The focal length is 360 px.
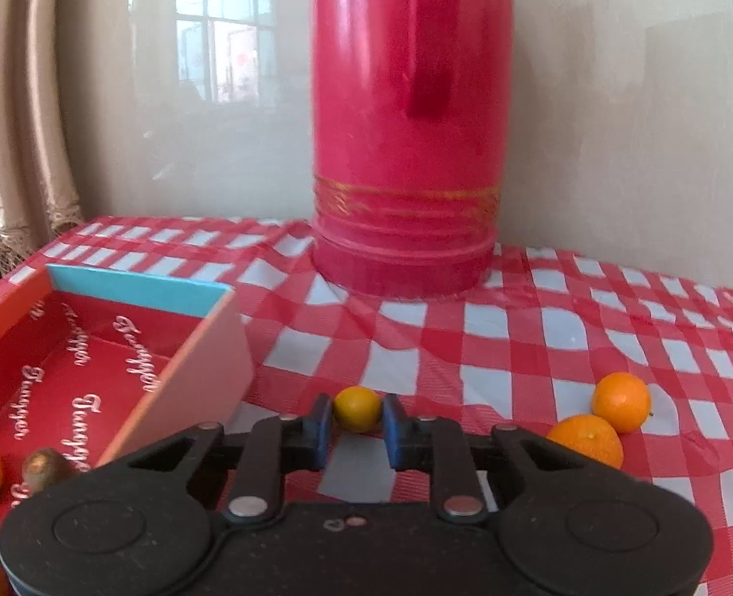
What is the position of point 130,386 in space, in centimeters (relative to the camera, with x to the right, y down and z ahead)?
(-13.5, 4.9, 17.2)

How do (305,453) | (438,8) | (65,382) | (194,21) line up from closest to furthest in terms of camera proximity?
(305,453)
(438,8)
(65,382)
(194,21)

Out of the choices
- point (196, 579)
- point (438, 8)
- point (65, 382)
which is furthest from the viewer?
point (65, 382)

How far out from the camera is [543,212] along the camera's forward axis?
1.109 ft

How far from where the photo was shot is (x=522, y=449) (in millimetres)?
75

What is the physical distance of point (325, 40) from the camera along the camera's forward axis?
0.189 metres

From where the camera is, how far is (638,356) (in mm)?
199

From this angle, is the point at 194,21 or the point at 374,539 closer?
the point at 374,539

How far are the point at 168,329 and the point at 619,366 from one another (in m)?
0.273

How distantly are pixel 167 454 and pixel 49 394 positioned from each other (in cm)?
17.4

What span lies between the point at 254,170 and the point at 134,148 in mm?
209

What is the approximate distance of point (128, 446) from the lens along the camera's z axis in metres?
0.087

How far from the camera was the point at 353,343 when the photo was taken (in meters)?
0.214

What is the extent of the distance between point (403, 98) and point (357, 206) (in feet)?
0.252

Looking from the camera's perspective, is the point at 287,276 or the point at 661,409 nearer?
the point at 661,409

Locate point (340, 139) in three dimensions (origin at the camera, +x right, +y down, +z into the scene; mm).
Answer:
(-16, -101, 217)

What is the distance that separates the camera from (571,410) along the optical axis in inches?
6.57

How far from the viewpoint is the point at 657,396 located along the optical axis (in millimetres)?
167

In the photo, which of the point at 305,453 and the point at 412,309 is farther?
the point at 412,309

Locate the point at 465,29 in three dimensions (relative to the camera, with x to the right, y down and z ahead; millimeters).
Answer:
(56, -152, 159)

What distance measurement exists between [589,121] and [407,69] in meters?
0.229

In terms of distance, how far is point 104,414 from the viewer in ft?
0.503

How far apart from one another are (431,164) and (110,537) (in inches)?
8.65
